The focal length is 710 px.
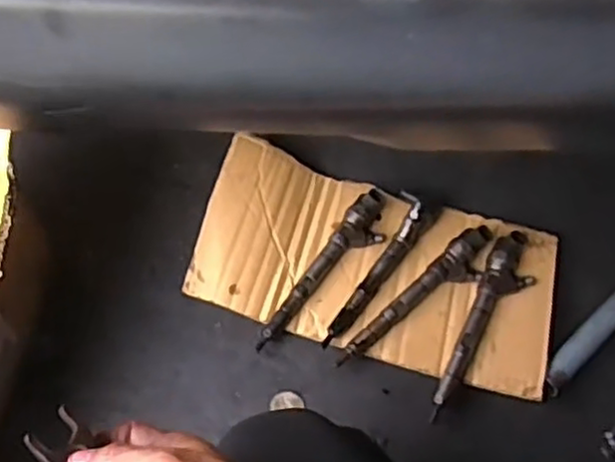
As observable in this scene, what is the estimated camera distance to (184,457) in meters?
0.397

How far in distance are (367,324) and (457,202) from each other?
235mm

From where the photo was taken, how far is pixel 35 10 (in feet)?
0.505

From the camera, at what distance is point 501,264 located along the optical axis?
2.595 ft

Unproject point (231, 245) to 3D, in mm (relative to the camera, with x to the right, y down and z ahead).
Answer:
(-87, 16, 785)

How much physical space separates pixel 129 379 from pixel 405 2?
647mm

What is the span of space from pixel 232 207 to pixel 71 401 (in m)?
0.270

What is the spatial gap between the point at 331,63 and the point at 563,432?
0.670 metres

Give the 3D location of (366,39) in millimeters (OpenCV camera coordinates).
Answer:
(13, -44, 164)

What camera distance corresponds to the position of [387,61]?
0.167 m

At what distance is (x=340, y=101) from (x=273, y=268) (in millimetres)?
620

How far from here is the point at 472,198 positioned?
91.1cm

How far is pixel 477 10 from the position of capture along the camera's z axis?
6.30 inches

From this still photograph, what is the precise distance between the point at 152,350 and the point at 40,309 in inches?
5.08

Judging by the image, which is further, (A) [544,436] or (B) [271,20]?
(A) [544,436]

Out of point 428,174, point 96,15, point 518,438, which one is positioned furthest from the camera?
point 428,174

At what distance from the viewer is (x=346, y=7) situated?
159 millimetres

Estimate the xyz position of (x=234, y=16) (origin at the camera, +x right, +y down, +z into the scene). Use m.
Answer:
(-0.017, -0.049, 0.159)

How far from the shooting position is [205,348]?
2.493ft

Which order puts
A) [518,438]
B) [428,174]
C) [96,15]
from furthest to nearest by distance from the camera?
[428,174] > [518,438] > [96,15]

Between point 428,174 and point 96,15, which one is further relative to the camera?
point 428,174

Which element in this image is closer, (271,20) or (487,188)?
(271,20)

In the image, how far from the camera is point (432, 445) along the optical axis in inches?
28.79
